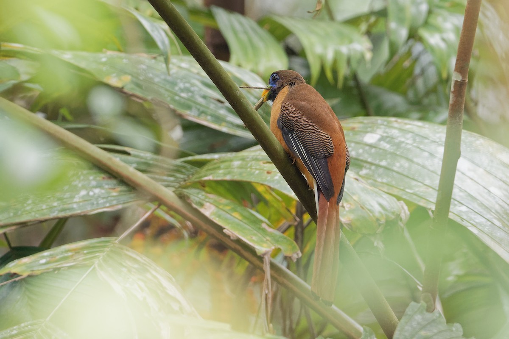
wondering how long the philippine trogon at 315,163 is
Reply in plain English.
Answer:
Estimated 0.265m.
What's the camera depth reading for the philippine trogon at 315,163? Reply in plain English.
Answer:
The philippine trogon at 315,163 sits about 0.696m away.
